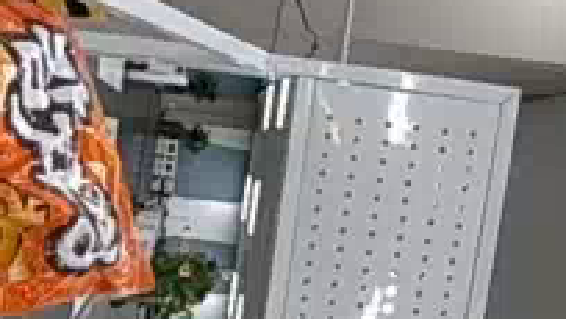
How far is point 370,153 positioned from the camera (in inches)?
21.49

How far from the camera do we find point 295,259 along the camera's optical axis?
1.761 ft

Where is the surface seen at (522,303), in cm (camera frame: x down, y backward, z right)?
(62.2, -274.9, 99.9)

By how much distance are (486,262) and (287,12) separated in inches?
69.33

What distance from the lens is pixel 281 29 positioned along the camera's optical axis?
7.227 feet

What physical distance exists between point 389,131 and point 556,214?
2347mm

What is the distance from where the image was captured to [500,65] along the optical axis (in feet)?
7.852

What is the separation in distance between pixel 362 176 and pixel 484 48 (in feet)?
6.152

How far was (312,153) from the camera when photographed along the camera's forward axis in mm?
536

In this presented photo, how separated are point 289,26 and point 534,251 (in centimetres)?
145.1

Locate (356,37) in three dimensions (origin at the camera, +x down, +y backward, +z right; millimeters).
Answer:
(-422, -2219, 241)

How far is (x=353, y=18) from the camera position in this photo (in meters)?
2.218

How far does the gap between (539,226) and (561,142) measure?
0.354m

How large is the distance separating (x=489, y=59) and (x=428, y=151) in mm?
1892

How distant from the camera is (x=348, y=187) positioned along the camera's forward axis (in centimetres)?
54.3

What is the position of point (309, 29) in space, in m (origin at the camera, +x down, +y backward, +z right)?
(-0.454, -2.198, 0.079)

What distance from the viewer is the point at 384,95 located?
21.59 inches

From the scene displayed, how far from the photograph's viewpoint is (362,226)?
1.790ft
